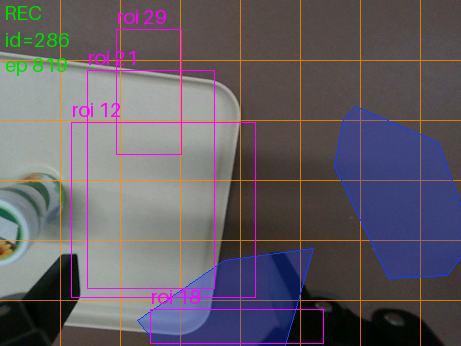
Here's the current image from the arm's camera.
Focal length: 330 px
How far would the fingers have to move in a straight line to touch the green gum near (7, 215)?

0.156 meters

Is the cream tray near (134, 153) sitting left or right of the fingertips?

Left

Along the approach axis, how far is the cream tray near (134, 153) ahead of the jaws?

0.171 meters

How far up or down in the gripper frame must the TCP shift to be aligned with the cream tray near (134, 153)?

Up 0.022 meters

